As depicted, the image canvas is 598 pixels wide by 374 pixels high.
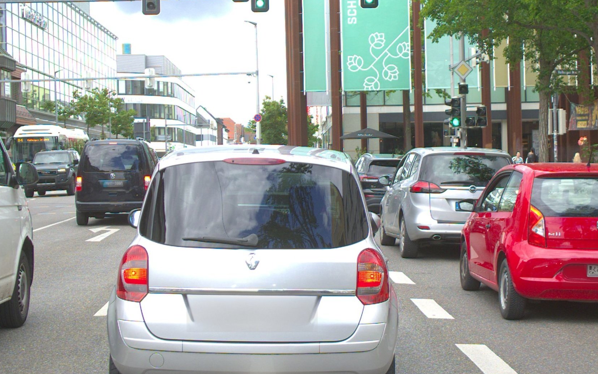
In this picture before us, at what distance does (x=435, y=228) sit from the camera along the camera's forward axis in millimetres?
17490

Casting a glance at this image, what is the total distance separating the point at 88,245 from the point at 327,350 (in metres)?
13.6

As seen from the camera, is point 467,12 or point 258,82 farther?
point 258,82

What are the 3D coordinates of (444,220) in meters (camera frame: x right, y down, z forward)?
(2.06, 0.46, 17.45)

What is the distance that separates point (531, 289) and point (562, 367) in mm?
2081

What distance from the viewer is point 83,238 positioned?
852 inches

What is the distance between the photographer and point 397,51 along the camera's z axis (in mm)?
64803

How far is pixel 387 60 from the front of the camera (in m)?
64.7

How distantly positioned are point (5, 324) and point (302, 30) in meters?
61.2

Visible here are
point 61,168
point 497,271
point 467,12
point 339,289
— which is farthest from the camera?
point 61,168

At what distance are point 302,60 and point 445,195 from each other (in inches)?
2108

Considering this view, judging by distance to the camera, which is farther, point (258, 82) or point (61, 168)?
point (258, 82)

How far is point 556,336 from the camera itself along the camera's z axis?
419 inches

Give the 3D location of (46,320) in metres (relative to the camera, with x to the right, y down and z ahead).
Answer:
(-2.28, 1.20, 11.12)

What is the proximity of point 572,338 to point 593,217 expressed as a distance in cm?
124

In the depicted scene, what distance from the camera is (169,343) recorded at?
6.67 meters

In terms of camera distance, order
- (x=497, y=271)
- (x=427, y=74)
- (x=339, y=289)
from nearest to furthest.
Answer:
(x=339, y=289), (x=497, y=271), (x=427, y=74)

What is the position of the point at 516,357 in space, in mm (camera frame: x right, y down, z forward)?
(1674, 1303, 9515)

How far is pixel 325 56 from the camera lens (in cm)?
6475

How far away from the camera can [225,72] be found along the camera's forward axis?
214ft

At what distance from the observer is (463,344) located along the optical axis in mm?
10061

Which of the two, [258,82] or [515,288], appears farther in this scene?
[258,82]

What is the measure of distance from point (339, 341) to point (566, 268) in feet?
15.9
